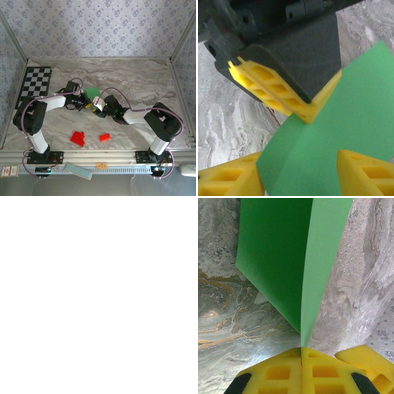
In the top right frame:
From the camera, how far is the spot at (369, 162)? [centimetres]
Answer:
Its depth is about 7.2 centimetres.
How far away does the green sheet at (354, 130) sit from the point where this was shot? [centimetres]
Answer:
Approximately 13.3 centimetres.
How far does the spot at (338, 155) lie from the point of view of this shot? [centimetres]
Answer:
Depth: 8.9 centimetres.
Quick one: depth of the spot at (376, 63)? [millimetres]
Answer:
Maybe 169 millimetres.
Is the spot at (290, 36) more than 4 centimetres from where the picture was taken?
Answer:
Yep
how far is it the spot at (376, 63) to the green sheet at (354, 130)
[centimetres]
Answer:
It's about 8.3 centimetres.
